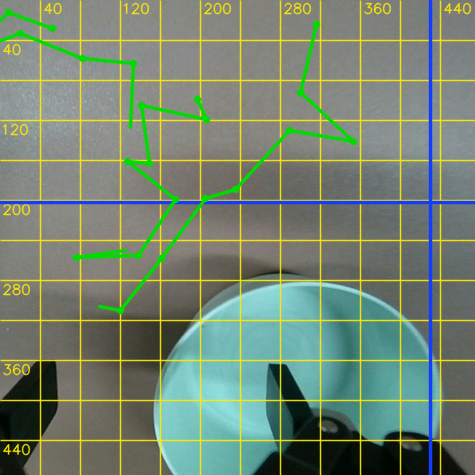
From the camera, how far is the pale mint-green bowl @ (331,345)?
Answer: approx. 20.0 centimeters
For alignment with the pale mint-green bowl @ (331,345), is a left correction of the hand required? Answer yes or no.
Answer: no
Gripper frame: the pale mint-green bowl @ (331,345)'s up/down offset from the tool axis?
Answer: up 0.5 centimeters
